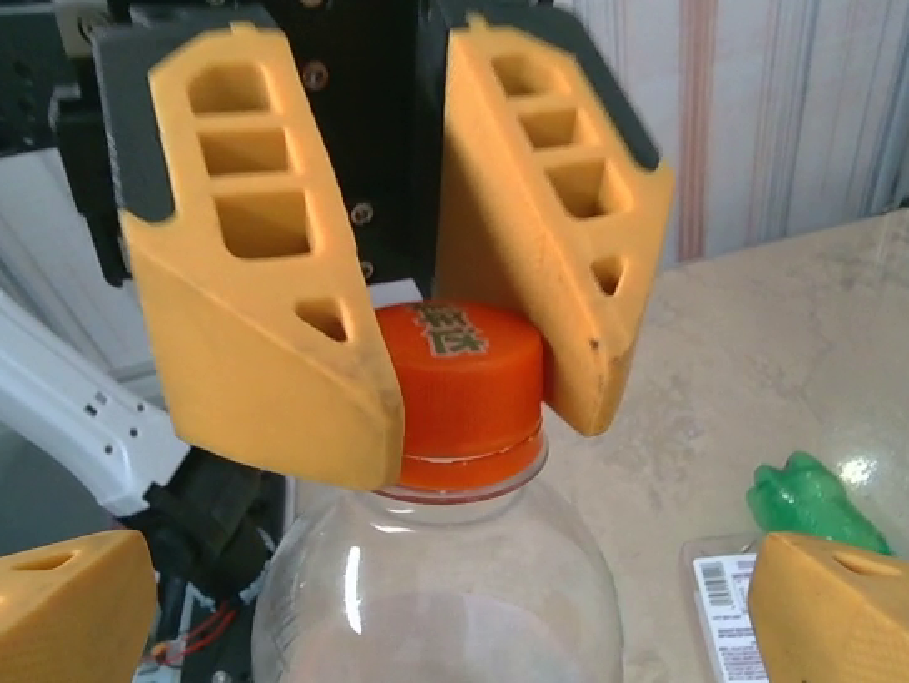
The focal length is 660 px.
**Question:** Suppose the lens is sharp at the distance of the green bottle at (799, 497). Is the orange-capped bottle at (443, 600) blurry from being behind the focus or in front of the focus?
**Answer:** in front of the focus

**Question:** If the green bottle at (799, 497) were picked up and set down right beside the orange-capped bottle at (443, 600), would it have moved mostly toward the camera or away from the camera?
**Answer:** toward the camera

**Question:** Seen from the camera, in which direction would pushing the green bottle at (799, 497) sideways first bring it nearer to the orange-capped bottle at (443, 600): left or right?
**Answer:** left

**Question:** Would the green bottle at (799, 497) have to move leftward in the picture to reach its centre?
**Answer:** yes

